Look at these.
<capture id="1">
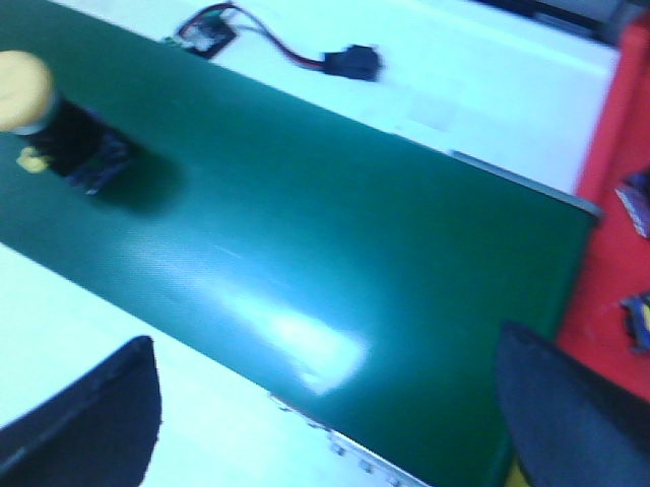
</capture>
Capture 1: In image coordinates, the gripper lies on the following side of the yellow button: right.
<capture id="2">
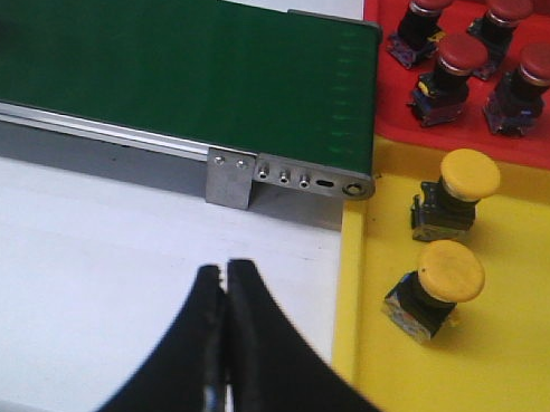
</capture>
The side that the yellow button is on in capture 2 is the right.
